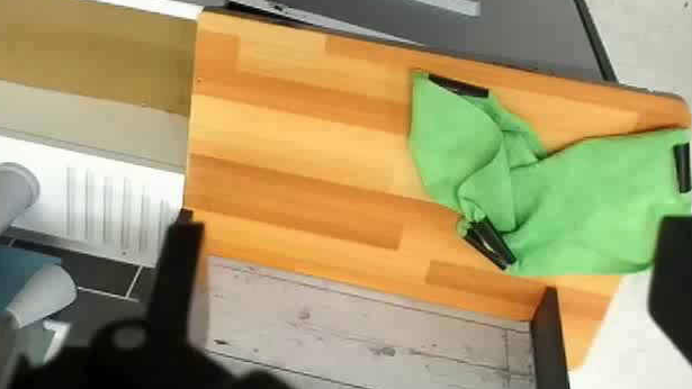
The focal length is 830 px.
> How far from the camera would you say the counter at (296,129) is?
70.4 cm
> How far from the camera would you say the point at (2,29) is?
78.2 cm
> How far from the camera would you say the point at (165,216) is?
77.3 cm
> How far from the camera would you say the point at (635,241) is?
68.9 cm
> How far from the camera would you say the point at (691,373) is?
152.9 cm
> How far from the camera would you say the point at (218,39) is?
66.7 cm
